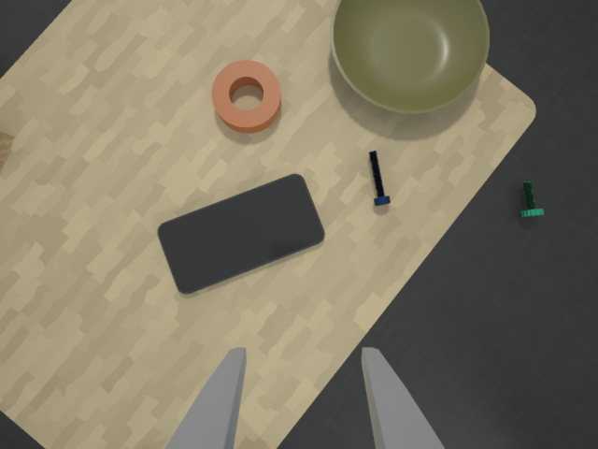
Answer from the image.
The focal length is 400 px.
Query: How far away does the bolt at (377, 181) sit from the point where this was shot?
Result: 37.1 cm
Query: Tell me if the bowl at (410, 50) is beyond 70 cm from the camera.
Result: no
Query: Along the viewing direction, how far away is the phone at (240, 233)?
Result: 36.7 cm
Query: depth of the spot at (163, 137)
Result: 38.0 cm
Query: what depth is the spot at (348, 105) at
Result: 38.6 cm
Query: I want to know how far the spot at (418, 374) is from the camera.
Result: 37.1 cm
Query: How far away does the spot at (450, 368) sit from the point where this was shot?
Result: 37.2 cm
Query: Depth estimate for the spot at (187, 324), please.
Result: 36.9 cm
